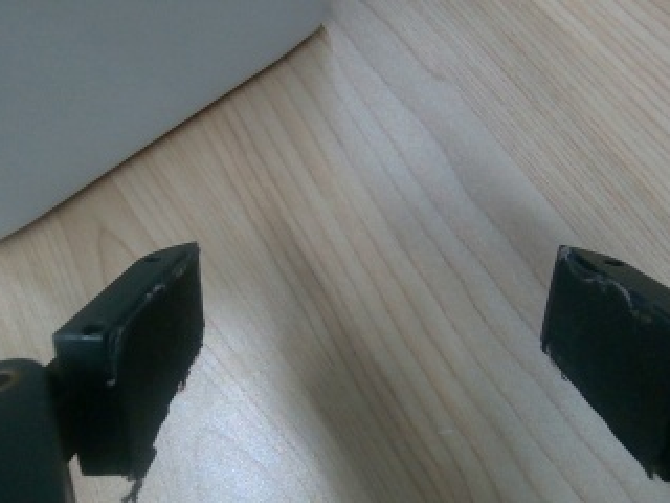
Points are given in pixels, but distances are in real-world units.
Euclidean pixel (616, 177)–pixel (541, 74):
0.044 m
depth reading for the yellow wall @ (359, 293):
yellow wall not visible
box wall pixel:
(42, 95)
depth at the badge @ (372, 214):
not visible
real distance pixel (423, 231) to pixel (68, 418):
0.112 m
